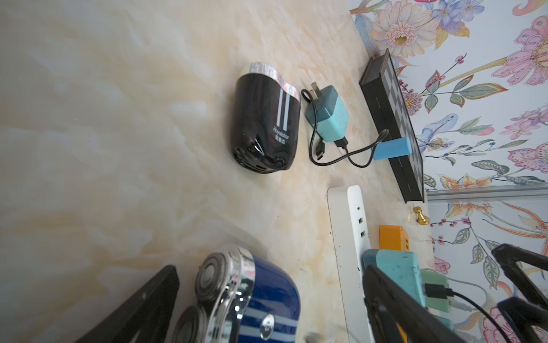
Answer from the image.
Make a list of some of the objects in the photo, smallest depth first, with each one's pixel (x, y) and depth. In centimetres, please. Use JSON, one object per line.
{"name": "black electric shaver", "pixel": [264, 129], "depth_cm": 12.4}
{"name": "black usb cable", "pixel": [433, 290], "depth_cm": 17.4}
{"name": "teal power adapter", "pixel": [333, 117], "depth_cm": 20.3}
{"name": "white power strip", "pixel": [350, 235], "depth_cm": 20.5}
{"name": "black usb cable", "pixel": [306, 95], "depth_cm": 22.6}
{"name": "orange power adapter", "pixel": [394, 237], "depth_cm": 30.7}
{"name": "black checkered box", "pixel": [379, 85], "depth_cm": 35.9}
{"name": "gold chess piece", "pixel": [422, 220], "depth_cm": 53.8}

